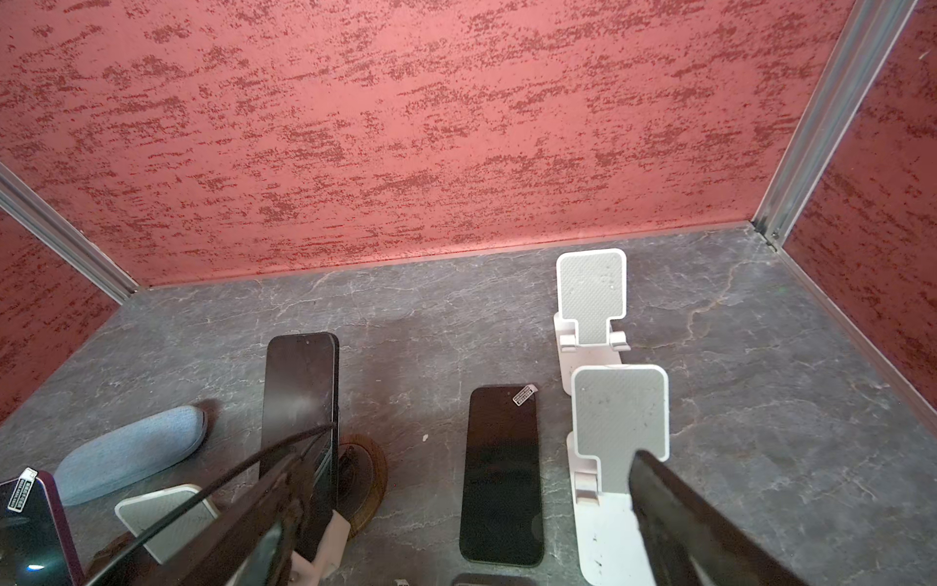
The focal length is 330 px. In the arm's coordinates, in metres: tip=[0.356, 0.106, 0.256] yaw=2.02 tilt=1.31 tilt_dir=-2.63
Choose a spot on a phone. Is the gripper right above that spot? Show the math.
Phone: at (502, 509)
Where the gripper would land: below the picture
Gap right in the picture ≈ -0.013 m
Gap up in the picture ≈ 0.056 m
Picture right, in the arm's axes = (cos(yaw), sin(yaw)) = (cos(2.02), sin(2.02)) = (-0.434, 0.901)
Picture up, in the arm's axes = (-sin(yaw), cos(yaw)) = (-0.901, -0.434)
Move = gap right * picture right + gap up * picture up = -0.013 * (-0.434, 0.901) + 0.056 * (-0.901, -0.434) = (-0.045, -0.036) m
Goal = tip + move = (0.356, 0.106) + (-0.045, -0.036) = (0.311, 0.070) m
Distance to move = sqrt((-0.045)^2 + (-0.036)^2) = 0.058 m
Lined up (within 0.02 m)? 0.058 >= 0.02, so no
